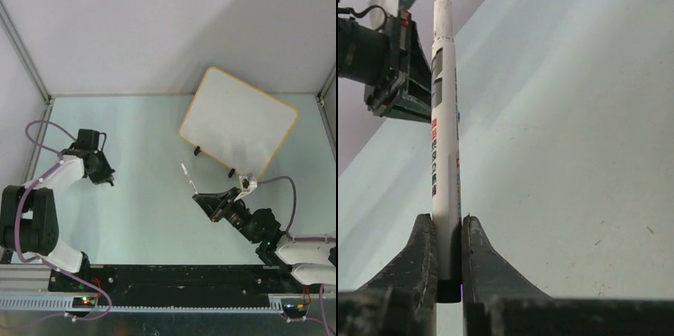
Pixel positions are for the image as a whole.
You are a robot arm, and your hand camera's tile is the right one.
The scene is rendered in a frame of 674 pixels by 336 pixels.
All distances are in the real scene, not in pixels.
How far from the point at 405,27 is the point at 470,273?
1.237ft

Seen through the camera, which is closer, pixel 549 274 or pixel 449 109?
pixel 449 109

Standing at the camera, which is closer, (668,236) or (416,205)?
(668,236)

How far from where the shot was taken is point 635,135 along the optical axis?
1.131ft

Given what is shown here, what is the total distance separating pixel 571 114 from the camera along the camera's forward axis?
41.1 cm

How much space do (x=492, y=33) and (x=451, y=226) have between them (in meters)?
0.598

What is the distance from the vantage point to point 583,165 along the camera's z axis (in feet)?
1.167

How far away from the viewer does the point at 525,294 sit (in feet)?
0.249

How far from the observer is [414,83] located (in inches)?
16.20

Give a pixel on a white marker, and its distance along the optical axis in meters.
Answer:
(445,118), 0.139 meters

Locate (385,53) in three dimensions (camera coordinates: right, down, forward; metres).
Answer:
(-0.127, -0.119, 0.392)

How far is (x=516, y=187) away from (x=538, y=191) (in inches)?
1.12

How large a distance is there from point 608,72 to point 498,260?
1.177 feet

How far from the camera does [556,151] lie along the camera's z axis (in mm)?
389

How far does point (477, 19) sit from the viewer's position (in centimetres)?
75.8

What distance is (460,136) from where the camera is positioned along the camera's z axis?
0.512 m

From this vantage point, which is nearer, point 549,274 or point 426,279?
point 426,279

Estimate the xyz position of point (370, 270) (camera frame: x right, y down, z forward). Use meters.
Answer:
(-0.161, 0.123, 0.438)
